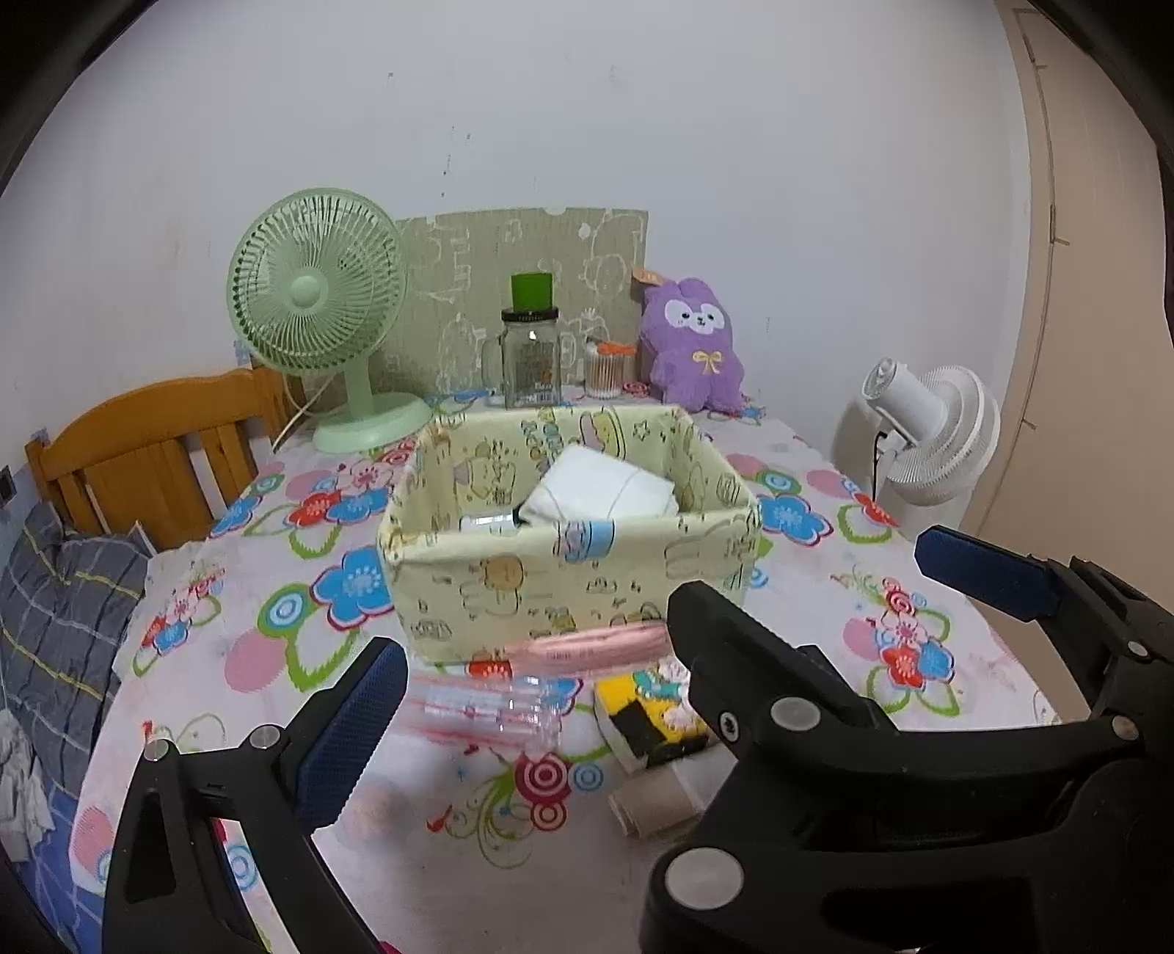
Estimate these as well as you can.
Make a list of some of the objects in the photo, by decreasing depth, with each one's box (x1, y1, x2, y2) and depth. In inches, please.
white fan: [862, 357, 1000, 506], 24.0 in
cotton swab container: [585, 340, 636, 399], 23.9 in
purple plush toy: [640, 278, 744, 415], 22.5 in
glass jar: [481, 307, 562, 408], 20.4 in
green fan: [227, 189, 431, 454], 13.7 in
pink packet: [503, 621, 672, 679], 9.1 in
clear plastic bottle: [391, 670, 561, 753], 8.2 in

